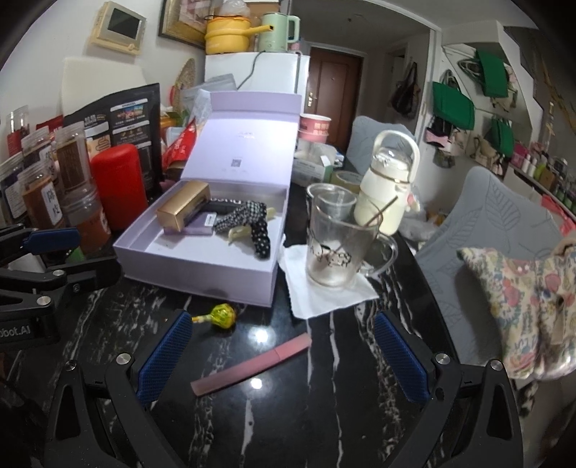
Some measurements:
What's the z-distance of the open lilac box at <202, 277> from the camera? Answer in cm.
It's about 24.5 centimetres away.

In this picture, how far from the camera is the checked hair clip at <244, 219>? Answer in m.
0.326 metres or so.

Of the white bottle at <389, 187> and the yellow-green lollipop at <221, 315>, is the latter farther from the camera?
no

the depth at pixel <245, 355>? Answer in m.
Pixel <245, 355> sits about 0.211 metres away.

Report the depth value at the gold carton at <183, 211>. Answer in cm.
Close to 32.8 centimetres.

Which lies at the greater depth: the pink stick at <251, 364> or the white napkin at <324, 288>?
The white napkin, by depth.

